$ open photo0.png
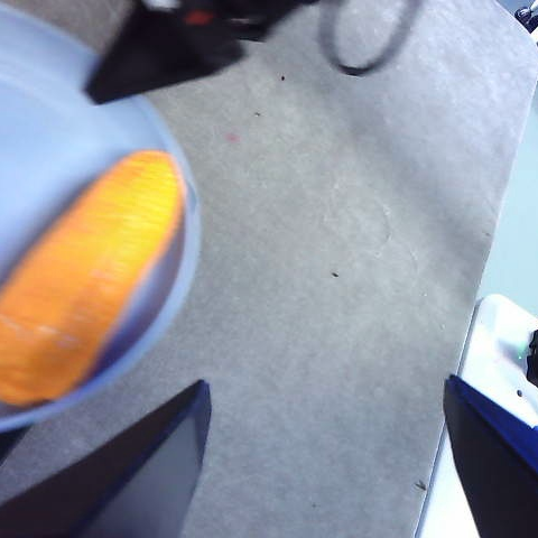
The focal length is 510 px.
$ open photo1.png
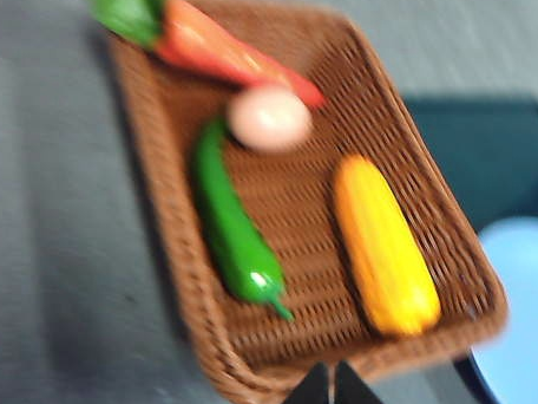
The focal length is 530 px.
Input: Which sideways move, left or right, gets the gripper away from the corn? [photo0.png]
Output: right
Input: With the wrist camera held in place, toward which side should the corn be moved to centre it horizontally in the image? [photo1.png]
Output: left
